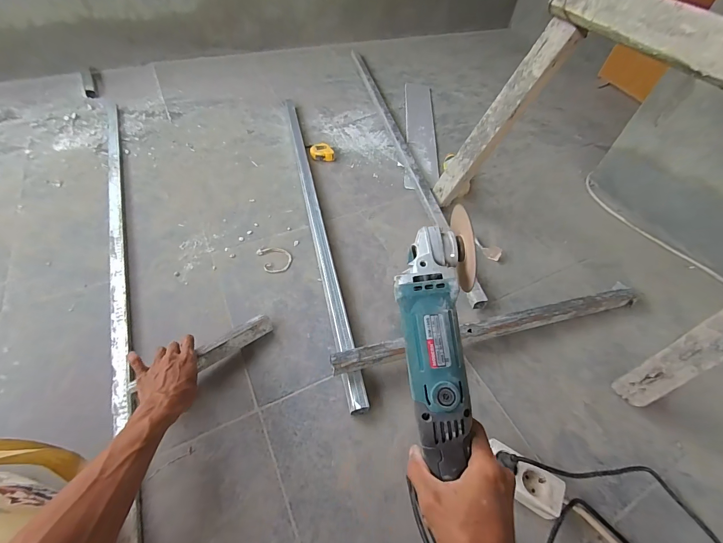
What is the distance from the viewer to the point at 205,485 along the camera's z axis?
50.4cm

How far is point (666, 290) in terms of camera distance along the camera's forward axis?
32.99 inches

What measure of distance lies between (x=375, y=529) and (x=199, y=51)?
6.019 feet

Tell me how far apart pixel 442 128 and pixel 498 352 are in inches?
36.28

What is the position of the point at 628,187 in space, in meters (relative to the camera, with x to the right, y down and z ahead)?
(0.813, -0.257, 1.006)

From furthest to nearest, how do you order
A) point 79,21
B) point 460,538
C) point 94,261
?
point 79,21 → point 94,261 → point 460,538

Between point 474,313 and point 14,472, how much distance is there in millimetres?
825

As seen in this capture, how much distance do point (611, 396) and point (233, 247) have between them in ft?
2.87

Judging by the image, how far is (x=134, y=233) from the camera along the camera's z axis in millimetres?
816

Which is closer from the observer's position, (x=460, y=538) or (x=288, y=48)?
(x=460, y=538)

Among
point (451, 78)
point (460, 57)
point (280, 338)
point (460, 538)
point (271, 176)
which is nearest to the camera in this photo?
point (460, 538)

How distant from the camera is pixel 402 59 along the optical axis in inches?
66.36

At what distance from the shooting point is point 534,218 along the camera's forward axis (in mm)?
979

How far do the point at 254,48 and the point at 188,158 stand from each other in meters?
0.85

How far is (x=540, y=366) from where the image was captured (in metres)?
0.67

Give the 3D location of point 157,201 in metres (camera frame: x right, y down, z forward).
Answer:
(-0.558, -0.191, 0.902)

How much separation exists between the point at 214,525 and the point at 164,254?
1.875 feet

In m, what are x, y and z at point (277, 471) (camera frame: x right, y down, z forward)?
(-0.134, 0.319, 0.527)

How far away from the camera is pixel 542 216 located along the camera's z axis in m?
0.98

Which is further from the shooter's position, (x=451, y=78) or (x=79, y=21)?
(x=451, y=78)

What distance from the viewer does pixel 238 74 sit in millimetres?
1412

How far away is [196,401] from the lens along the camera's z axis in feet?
1.89

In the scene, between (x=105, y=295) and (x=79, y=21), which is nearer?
(x=105, y=295)
